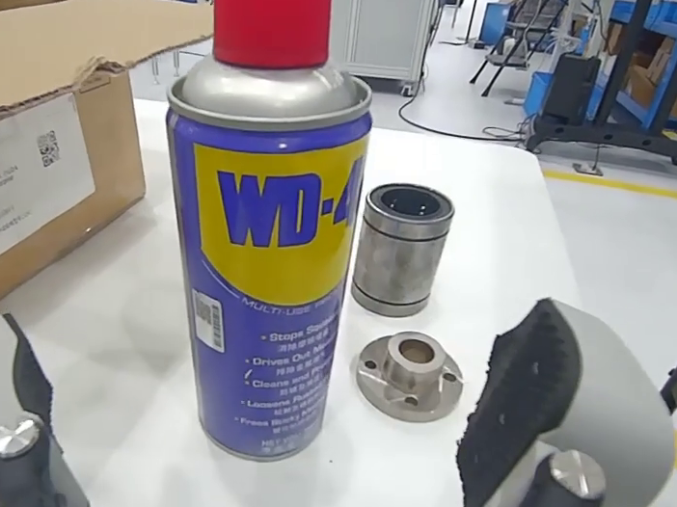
In camera coordinates, the glossy printed metal can has a depth of 14.6 cm.
The span of the duller metal flange from edge to edge is 4.6 cm.
The smooth red plastic cap has a depth from the camera of 11.2 cm.
The polished steel sleeve has a depth from the camera of 26.6 cm.
